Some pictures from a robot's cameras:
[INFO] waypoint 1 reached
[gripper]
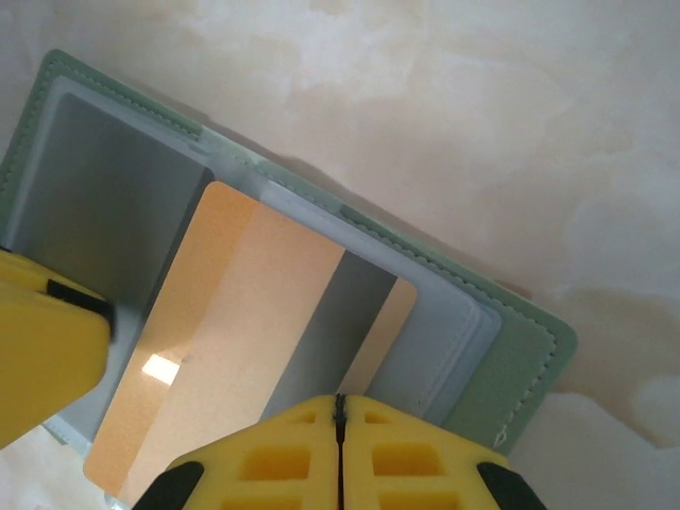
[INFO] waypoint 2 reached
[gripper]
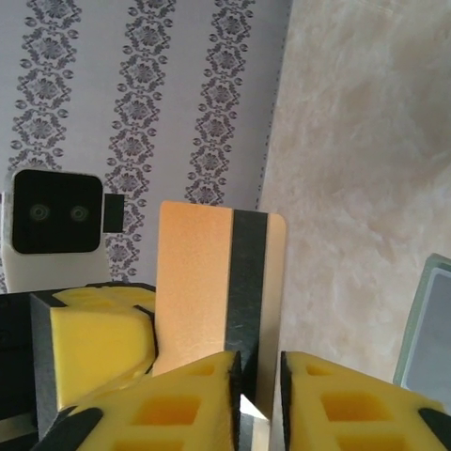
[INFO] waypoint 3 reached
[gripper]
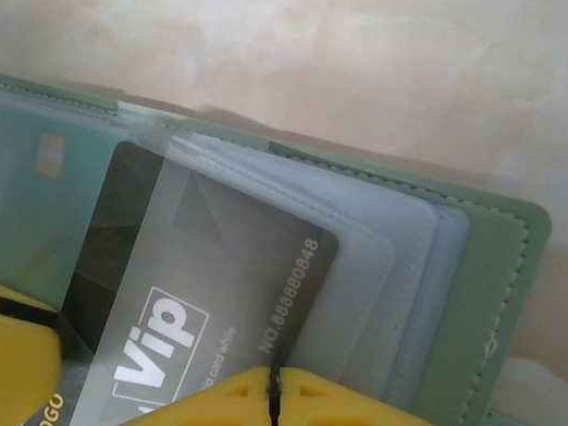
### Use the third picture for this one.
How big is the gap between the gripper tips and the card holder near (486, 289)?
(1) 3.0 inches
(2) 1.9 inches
(2)

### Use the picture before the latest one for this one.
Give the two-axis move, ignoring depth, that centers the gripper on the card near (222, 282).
0.4 inches left, 0.6 inches up

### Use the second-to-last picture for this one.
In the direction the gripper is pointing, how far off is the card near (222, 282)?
0.6 inches

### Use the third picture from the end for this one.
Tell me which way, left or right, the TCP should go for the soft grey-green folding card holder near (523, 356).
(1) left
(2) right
(2)

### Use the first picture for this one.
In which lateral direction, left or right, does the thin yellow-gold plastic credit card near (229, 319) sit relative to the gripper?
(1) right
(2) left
(2)

